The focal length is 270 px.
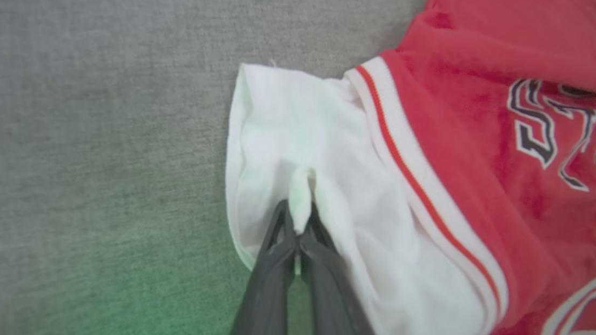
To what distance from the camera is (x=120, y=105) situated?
0.110m

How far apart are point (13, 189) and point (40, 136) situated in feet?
0.072

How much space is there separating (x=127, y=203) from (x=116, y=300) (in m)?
0.036

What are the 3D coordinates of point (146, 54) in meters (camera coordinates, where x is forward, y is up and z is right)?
(0.118, 0.051, -0.069)

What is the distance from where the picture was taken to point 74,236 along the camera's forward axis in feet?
0.316

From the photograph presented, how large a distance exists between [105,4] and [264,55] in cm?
7.9

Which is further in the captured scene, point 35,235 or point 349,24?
point 349,24

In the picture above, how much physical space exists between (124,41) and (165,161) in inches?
2.39

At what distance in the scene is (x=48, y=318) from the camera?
90mm

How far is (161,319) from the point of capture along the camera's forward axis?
10.0 cm

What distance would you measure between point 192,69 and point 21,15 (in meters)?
0.080

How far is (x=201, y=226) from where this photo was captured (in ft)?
0.354

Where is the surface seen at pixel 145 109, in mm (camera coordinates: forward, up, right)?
(112, 25, -65)

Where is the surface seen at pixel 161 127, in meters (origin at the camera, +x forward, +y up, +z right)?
(0.112, 0.017, -0.058)

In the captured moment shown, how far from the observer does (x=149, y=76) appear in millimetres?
116

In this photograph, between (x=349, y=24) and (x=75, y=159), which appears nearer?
(x=75, y=159)

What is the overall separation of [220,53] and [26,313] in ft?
0.422

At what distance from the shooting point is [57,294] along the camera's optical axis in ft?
0.302

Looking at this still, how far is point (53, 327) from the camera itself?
90mm

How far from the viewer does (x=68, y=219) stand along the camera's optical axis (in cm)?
9.7
